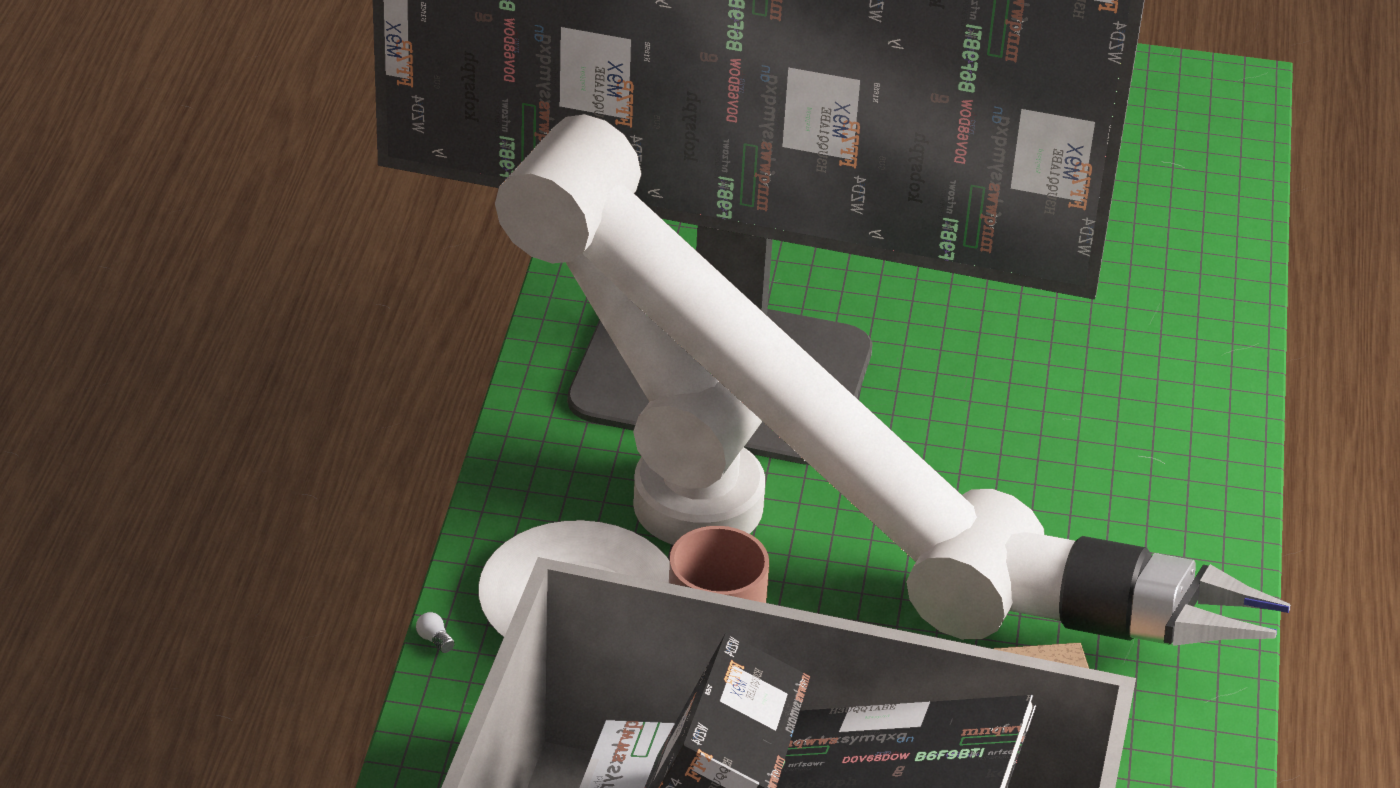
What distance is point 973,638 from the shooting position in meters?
2.184

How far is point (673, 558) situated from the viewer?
211.5 centimetres

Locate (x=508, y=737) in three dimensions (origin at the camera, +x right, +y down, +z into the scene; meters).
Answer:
(-0.125, 0.225, 1.995)

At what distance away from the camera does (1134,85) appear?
2.771m

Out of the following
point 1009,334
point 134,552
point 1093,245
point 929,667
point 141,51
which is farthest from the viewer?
point 141,51

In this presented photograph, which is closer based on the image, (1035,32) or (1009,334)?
(1035,32)

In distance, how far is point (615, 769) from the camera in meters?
1.985

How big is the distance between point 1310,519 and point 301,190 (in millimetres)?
1357

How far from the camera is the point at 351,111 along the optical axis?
409.9 cm

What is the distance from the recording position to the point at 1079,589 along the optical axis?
2.137 meters

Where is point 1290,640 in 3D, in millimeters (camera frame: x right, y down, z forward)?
(660, 276, 3411)

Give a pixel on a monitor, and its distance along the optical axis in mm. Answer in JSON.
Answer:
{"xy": [789, 134], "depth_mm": 2263}

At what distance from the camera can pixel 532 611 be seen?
199.4 cm

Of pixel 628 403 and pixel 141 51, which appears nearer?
pixel 628 403

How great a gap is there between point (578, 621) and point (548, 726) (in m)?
0.110

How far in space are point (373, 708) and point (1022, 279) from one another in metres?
1.219

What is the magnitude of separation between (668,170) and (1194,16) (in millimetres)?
2209

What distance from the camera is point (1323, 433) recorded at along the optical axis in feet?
12.083
